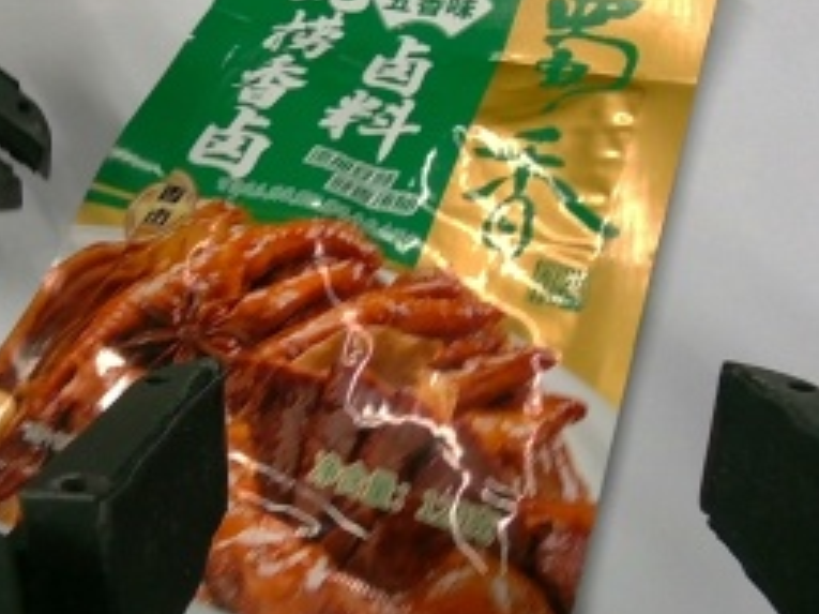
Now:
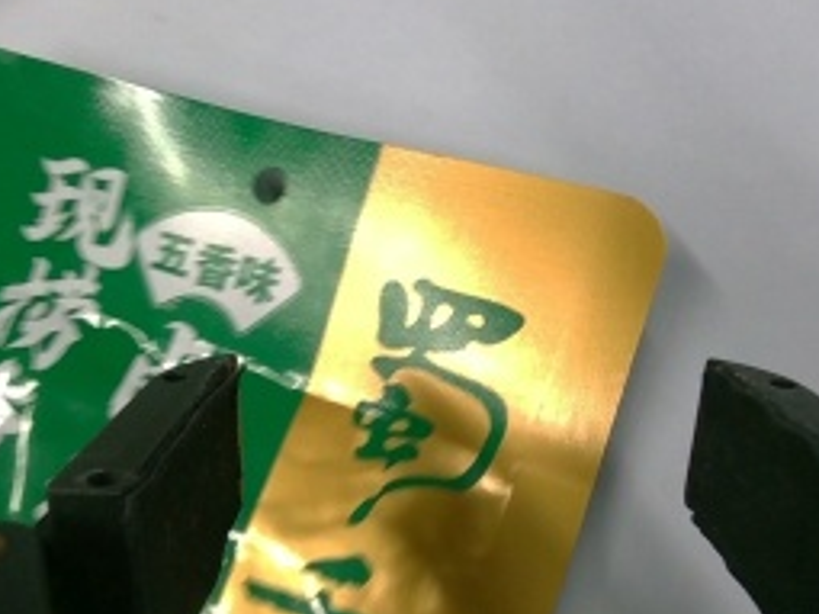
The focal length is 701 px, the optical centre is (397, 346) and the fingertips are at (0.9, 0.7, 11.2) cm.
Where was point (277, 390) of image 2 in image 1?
[480, 63]
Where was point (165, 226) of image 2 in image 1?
out of view
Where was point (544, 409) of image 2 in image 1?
[662, 43]
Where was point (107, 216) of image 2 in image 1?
out of view
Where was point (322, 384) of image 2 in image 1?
[511, 55]
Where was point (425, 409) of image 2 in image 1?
[583, 58]
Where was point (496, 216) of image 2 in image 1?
out of view
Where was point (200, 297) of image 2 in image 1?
[420, 21]
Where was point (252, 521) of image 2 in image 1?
[474, 120]
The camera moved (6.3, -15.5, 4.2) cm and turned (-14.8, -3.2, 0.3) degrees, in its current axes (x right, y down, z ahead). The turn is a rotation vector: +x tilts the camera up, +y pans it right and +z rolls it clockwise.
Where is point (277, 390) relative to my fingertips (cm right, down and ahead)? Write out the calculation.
Same point in image 1: (480, 63)
Lens distortion: small
With the camera's turn undone = (480, 63) rotated by (14.8, 3.2, -0.3) degrees = (534, -183)
Shift in y = -183 - 390 = -573 px
Pixels from centre = -183 - 346 = -529 px
Depth = (focal length × move down - pixels from centre × move ahead) / shift = (701 × (-15.5) - (-529) × 4.2) / (-573) = (-10865.5 - (-2221.8)) / (-573) = -8643.7 / (-573) = 15.1 cm
Right of the camera = (x - centre x) × depth / focal length = (277 - 397) × 15.1 / 701 = -2.6 cm
Down from the camera = (y - centre y) × depth / focal length = (390 - 346) × 15.1 / 701 = 0.9 cm
Offset = (right, down, depth) - fingertips = (-2.6, 0.9, 15.1) - (0.9, 0.7, 11.2) = (-3.5, 0.2, 3.9) cm
Would the fingertips close on that exact spot? no
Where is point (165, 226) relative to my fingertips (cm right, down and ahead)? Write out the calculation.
Same point in image 1: out of view, so can't triangulate
Depth ≈ 15.9 cm
Right of the camera = (x - centre x) × depth / focal length = (165 - 397) × 15.9 / 701 = -5.3 cm
Down from the camera = (y - centre y) × depth / focal length = (226 - 346) × 15.9 / 701 = -2.7 cm
Offset = (right, down, depth) - fingertips = (-5.3, -2.7, 15.9) - (0.9, 0.7, 11.2) = (-6.2, -3.4, 4.7) cm
Would the fingertips close on that exact spot? no
